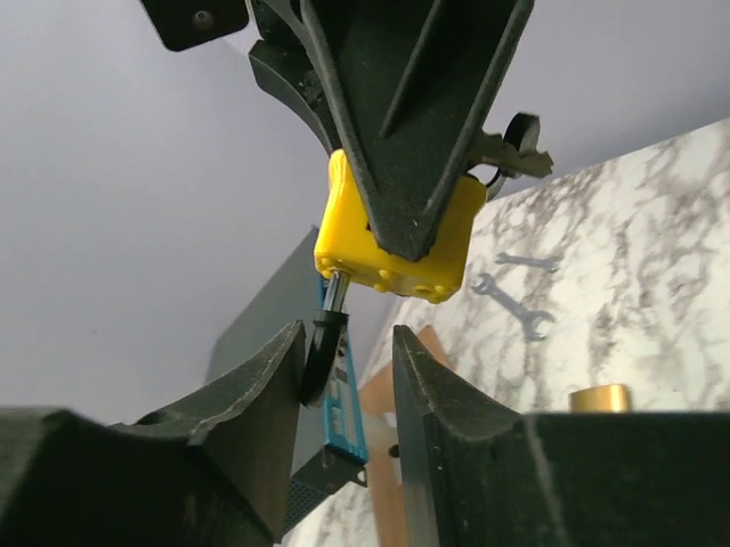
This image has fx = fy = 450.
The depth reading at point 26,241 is 0.68 m.
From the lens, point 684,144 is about 0.65 m away.
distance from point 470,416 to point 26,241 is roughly 0.82 m
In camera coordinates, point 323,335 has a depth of 0.13 m.
